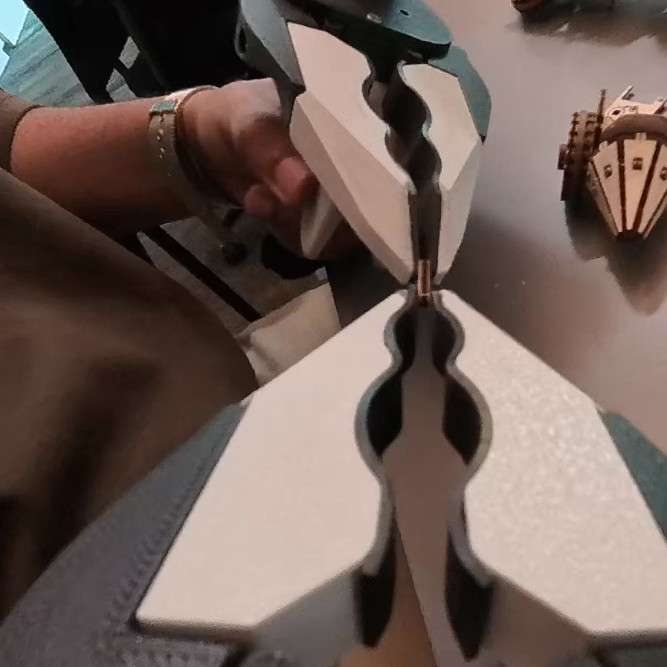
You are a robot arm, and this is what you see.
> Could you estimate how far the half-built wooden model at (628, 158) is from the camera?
About 19.4 centimeters.
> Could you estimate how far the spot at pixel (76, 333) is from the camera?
About 28.8 centimeters.
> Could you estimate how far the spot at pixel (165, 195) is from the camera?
About 33.6 centimeters.
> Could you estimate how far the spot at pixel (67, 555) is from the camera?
About 7.7 centimeters.
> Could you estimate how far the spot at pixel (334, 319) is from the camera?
About 41.7 centimeters.
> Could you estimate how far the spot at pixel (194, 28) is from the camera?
About 119.3 centimeters.
